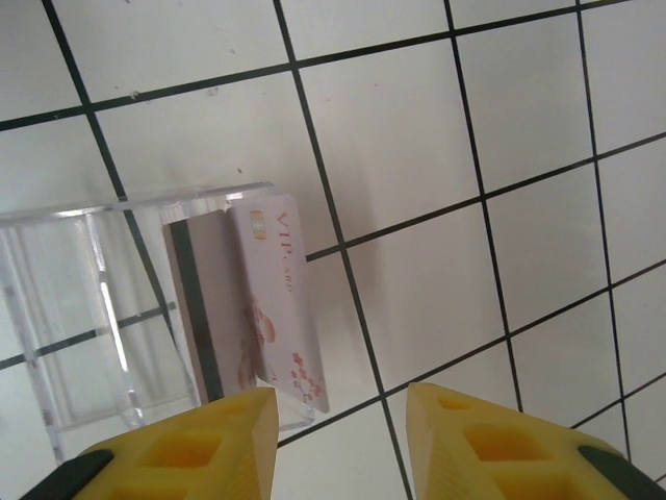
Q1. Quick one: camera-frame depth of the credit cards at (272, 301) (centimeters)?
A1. Depth: 17.6 centimeters.

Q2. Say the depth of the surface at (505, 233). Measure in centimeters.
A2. It's 27.3 centimeters away.

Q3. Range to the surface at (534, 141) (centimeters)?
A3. Somewhere near 27.1 centimeters.

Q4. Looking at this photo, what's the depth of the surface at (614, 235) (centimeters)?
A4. Estimated at 30.8 centimeters.

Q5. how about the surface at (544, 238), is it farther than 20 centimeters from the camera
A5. Yes

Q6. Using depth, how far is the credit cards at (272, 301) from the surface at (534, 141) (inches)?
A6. Roughly 8.2 inches in a straight line.

